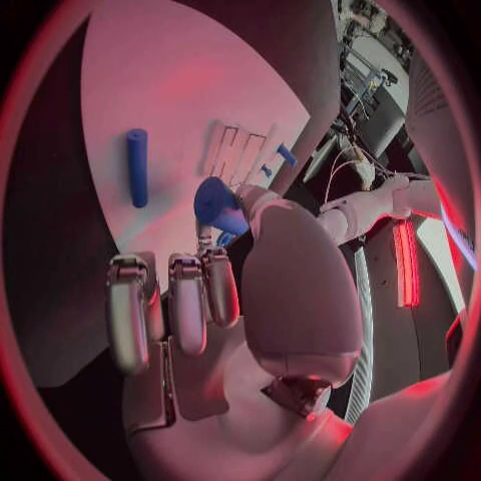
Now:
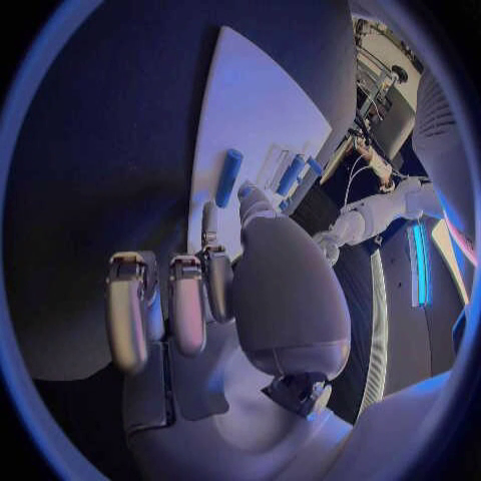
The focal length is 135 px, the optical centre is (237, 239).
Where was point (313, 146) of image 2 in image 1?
[284, 133]
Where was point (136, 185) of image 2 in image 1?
[39, 193]
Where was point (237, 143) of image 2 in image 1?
[149, 121]
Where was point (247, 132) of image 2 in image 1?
[161, 105]
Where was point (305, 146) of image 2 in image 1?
[271, 130]
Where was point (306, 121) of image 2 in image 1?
[267, 96]
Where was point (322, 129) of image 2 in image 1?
[295, 113]
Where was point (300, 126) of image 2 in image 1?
[258, 101]
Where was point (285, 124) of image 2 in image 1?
[230, 94]
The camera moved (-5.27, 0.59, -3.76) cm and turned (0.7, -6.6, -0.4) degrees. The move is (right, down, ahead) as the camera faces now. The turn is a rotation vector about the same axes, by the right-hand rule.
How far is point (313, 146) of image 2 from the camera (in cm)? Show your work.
In image 1: (284, 133)
Lens distortion: too large to triangulate
Depth by eye ≈ 24.9 cm
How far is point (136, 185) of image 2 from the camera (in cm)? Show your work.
In image 1: (39, 193)
Lens distortion: too large to triangulate
Depth by eye ≈ 7.6 cm
